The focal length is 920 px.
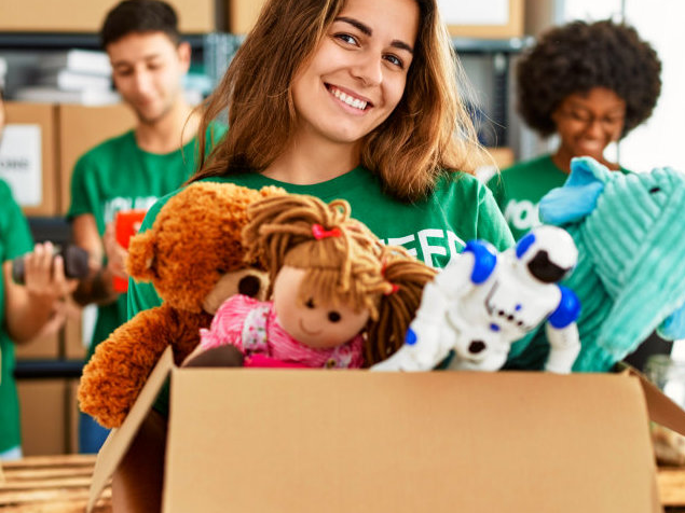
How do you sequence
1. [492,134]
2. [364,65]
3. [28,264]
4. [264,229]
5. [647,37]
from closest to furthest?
[264,229] → [364,65] → [28,264] → [647,37] → [492,134]

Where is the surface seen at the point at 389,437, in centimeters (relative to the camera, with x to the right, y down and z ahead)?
(3, 13, 66)

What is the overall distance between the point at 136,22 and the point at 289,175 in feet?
3.80

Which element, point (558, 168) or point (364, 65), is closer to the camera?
point (364, 65)

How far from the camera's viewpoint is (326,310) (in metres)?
0.71

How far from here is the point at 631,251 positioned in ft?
2.23

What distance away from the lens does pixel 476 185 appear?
1.22m

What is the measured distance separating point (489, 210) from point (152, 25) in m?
1.29

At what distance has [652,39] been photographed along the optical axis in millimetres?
2486

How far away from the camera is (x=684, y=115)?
2.36 metres

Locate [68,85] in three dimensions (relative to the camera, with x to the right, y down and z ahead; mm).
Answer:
(-881, -550, 2925)

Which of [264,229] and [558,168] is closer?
[264,229]

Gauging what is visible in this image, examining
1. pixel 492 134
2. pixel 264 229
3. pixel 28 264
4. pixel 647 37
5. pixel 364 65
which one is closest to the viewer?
pixel 264 229

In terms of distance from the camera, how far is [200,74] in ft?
9.91

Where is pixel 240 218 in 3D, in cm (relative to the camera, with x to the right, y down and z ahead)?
(-10, -4, 86)

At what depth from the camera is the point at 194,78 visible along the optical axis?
295 cm

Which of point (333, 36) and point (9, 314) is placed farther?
point (9, 314)

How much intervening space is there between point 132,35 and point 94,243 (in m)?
0.53

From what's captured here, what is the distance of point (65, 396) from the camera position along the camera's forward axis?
292 cm

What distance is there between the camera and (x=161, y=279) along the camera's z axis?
88cm

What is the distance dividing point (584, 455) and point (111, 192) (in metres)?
1.86

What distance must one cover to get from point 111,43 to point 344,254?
1682mm

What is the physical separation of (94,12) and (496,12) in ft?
4.27
